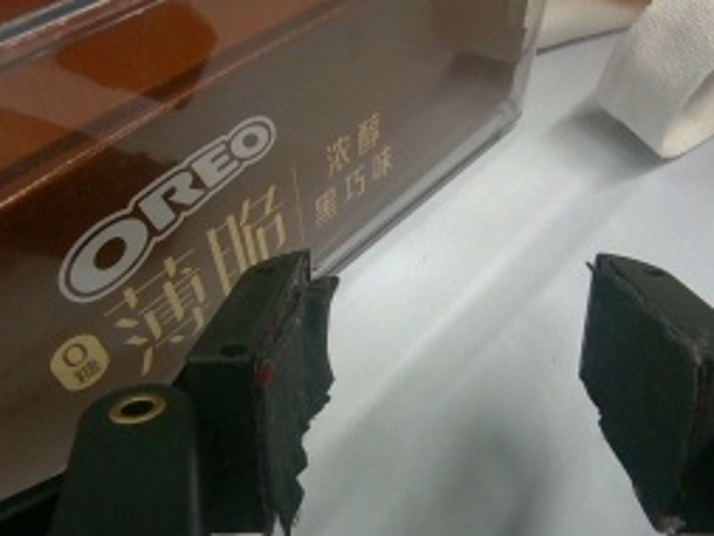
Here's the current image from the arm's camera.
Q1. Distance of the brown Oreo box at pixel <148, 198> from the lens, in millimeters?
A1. roughly 92 mm

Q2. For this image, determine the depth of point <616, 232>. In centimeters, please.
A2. roughly 15.4 cm

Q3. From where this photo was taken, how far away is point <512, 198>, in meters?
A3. roughly 0.162 m

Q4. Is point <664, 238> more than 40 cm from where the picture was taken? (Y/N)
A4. N

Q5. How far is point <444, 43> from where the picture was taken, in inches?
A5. roughly 5.2 in

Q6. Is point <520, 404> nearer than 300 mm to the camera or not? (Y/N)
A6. Y

